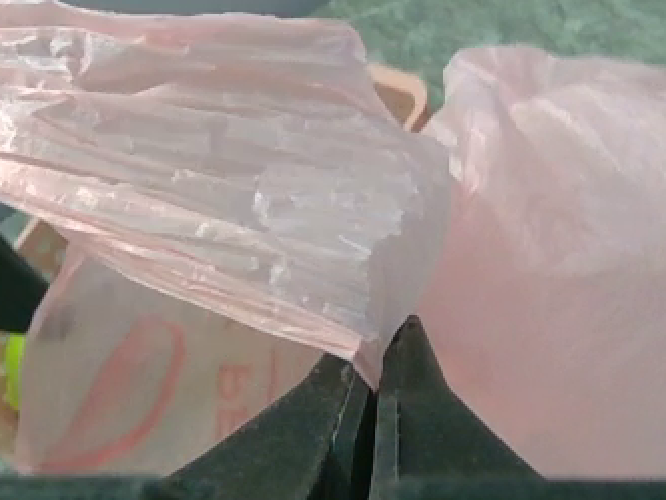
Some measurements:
Weighing the spot at [378, 454] against the spot at [193, 161] for camera distance, the nearer is the spot at [378, 454].
The real-world distance between the spot at [67, 125] and the spot at [496, 442] is approximately 10 centimetres.
The image puts the spot at [496, 442] at a depth of 9 centimetres.
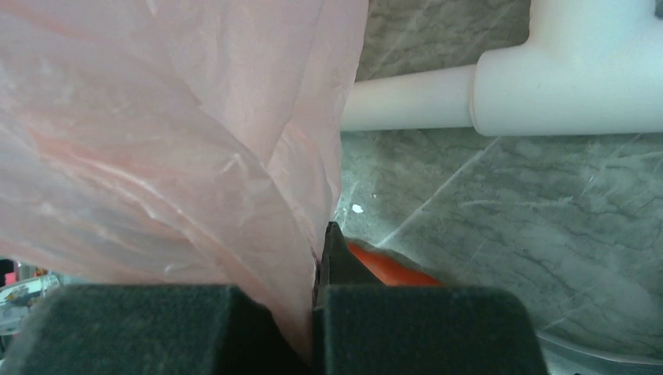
Weighing the spot at [23, 294] against the spot at [150, 301] for camera distance, the nearer is the spot at [150, 301].
The real-world distance between the spot at [503, 148] and the spot at [557, 76] is approximately 5 centimetres.
The image puts the spot at [557, 76] at a depth of 11 centimetres.
